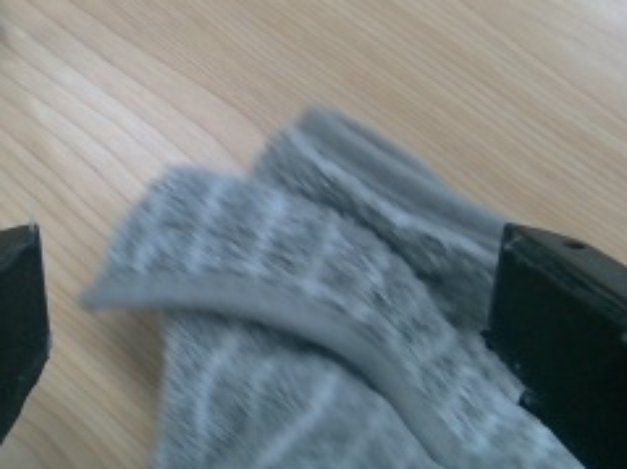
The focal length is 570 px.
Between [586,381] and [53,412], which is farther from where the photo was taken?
[53,412]

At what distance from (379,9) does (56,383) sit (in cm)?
17.7

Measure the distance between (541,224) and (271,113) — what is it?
9.7 centimetres

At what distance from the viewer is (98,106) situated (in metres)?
0.20

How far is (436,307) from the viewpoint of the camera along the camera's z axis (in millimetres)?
180

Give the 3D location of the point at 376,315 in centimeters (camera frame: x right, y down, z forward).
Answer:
(1.7, 2.3, 16.6)

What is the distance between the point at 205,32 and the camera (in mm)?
212

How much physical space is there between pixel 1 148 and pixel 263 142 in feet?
0.31

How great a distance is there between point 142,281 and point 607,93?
17.6 centimetres

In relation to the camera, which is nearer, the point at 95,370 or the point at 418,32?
the point at 95,370

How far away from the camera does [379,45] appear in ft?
0.71

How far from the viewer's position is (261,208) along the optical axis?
6.47 inches

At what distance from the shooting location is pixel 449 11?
0.23 m

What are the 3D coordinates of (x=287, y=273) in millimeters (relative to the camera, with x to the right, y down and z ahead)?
(-8, 11, 161)

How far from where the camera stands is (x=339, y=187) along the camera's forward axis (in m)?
0.18

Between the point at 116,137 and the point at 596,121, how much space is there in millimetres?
168

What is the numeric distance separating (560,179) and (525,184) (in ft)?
0.04

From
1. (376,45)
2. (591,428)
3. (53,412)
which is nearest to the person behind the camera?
(591,428)

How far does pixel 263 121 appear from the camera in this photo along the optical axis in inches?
7.94

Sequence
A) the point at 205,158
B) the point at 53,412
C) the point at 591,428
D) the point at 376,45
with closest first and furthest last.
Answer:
1. the point at 591,428
2. the point at 53,412
3. the point at 205,158
4. the point at 376,45

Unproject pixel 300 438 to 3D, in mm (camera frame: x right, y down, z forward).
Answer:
(-4, 53, 150)

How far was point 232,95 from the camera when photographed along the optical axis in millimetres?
204
